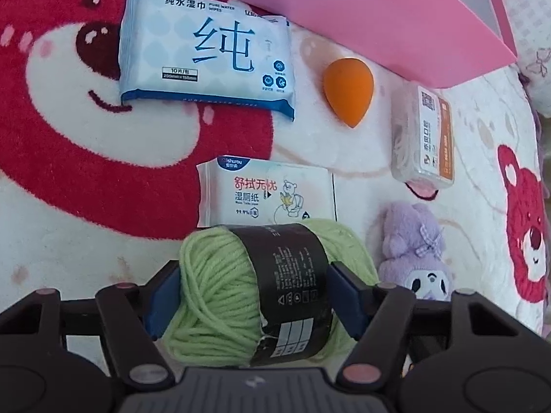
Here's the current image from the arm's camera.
Judged by distance to the camera, the orange label versus the cartoon bear is farther.
Which way the cartoon bear moves to reach the orange teardrop makeup sponge, left or right in the image: right.
The way the cartoon bear must go, vertically in the frame, to land at the orange teardrop makeup sponge is up.
If the robot picked up the orange teardrop makeup sponge, it would carry it to the checked bow by moving it to the right in the frame.
